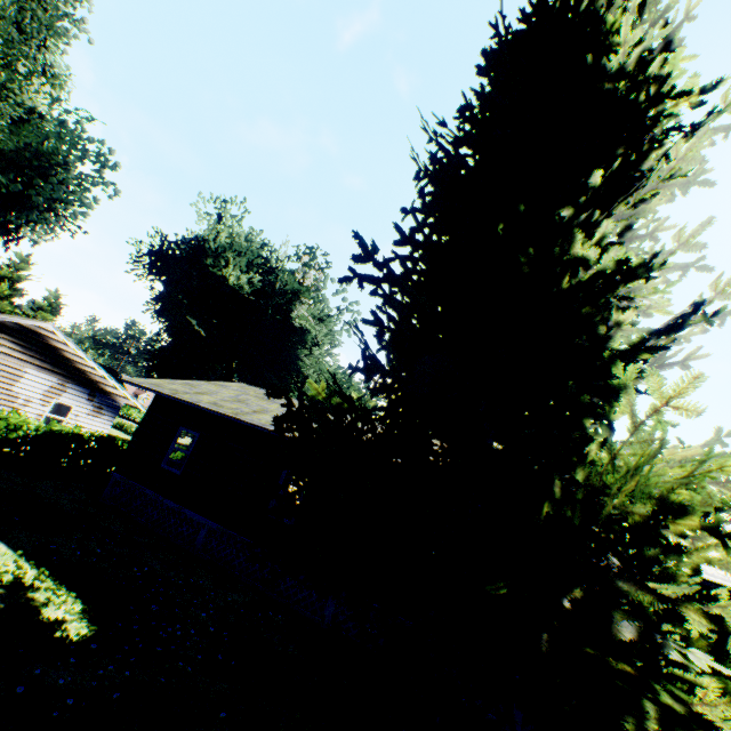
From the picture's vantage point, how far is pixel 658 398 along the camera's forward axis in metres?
3.68

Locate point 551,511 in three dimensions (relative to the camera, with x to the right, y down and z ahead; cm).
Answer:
(201, 158, 396)

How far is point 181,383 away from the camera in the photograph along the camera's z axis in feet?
53.3

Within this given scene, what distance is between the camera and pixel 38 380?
17453mm

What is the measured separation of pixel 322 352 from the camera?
3106cm

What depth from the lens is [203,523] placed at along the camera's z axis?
1242cm

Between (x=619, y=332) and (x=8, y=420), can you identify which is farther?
(x=8, y=420)

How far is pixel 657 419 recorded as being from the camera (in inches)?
147

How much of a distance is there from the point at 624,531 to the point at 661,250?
464cm

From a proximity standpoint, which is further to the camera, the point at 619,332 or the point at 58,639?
the point at 58,639

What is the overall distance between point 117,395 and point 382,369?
19.5m

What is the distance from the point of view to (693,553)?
14.0ft

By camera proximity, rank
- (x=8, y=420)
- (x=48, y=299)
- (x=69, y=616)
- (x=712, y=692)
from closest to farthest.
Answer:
(x=712, y=692)
(x=69, y=616)
(x=8, y=420)
(x=48, y=299)

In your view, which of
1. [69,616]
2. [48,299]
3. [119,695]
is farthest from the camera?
[48,299]

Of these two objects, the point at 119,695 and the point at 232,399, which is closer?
the point at 119,695

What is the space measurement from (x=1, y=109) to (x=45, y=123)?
2.51m

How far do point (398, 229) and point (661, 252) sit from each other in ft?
17.3

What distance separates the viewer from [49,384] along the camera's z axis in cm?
1783

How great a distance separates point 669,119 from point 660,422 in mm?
7678

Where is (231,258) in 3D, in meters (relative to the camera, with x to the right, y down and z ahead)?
(-10.00, -7.96, 27.23)

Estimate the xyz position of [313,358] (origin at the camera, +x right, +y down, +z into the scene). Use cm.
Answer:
(-447, -64, 3142)

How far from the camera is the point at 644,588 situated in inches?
176

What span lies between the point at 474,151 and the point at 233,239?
81.3 ft
